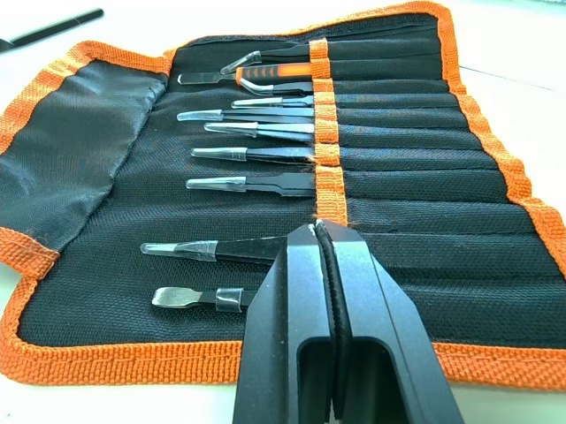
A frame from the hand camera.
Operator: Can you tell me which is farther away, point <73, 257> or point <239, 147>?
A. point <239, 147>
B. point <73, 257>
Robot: A
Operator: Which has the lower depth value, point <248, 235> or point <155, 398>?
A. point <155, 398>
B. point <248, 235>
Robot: A
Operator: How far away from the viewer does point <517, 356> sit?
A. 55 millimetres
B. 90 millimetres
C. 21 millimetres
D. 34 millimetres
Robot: B
